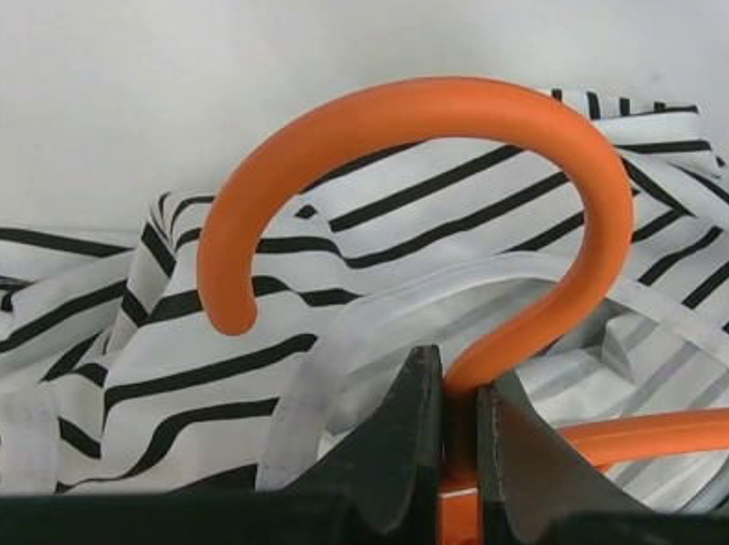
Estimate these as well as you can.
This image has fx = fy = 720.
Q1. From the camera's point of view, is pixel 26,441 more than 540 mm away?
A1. no

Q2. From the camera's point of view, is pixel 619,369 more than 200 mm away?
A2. yes

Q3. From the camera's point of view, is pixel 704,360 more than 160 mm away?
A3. yes

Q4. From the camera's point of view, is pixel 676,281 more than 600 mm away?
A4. no

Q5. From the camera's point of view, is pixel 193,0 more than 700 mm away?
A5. no

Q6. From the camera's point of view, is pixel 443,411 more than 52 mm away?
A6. yes

